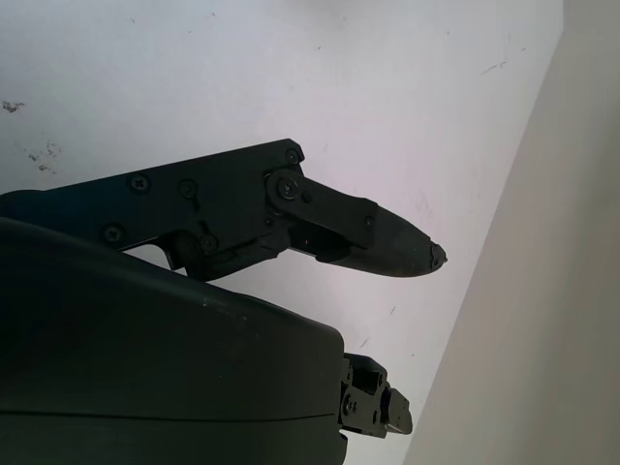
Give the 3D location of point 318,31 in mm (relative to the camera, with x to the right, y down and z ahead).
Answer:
(0, -133, 249)

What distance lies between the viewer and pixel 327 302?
1.012ft

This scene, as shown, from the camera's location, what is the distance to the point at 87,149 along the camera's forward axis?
15.9 centimetres

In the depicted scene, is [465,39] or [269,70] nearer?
[269,70]

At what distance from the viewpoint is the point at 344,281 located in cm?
32.1

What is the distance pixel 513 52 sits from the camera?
1.746ft

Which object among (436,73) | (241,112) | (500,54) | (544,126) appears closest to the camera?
(241,112)

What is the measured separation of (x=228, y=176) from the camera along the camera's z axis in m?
0.081

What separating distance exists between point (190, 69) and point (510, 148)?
53.9cm

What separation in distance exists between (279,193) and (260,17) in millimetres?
173

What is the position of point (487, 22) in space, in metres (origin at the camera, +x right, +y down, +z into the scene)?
(0.202, -0.251, 0.450)

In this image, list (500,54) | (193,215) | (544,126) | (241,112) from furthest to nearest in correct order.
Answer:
(544,126) > (500,54) > (241,112) > (193,215)

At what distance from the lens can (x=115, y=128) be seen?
6.52 inches

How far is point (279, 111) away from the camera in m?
0.233

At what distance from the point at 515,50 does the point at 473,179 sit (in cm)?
21.3

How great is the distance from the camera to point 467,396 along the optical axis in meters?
0.519

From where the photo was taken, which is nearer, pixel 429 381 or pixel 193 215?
pixel 193 215

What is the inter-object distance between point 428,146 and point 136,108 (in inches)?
11.49

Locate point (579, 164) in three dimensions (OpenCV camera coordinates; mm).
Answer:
(461, -122, 664)

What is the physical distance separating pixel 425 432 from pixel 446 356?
0.103 metres

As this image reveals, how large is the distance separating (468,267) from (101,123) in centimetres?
48.9

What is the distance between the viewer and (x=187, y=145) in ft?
0.628

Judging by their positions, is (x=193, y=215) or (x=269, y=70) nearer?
(x=193, y=215)
